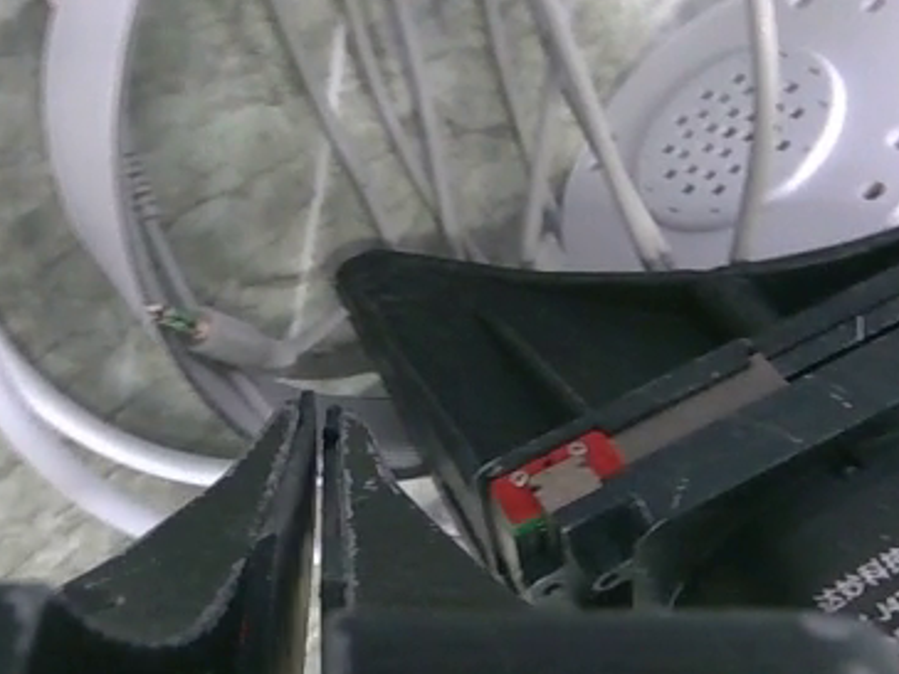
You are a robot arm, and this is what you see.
Q1. What distance is the white ear cup @ (882, 139) from the robot's fingertips? Roughly is fine. Say it as you would aloud.
A1. Fourteen centimetres

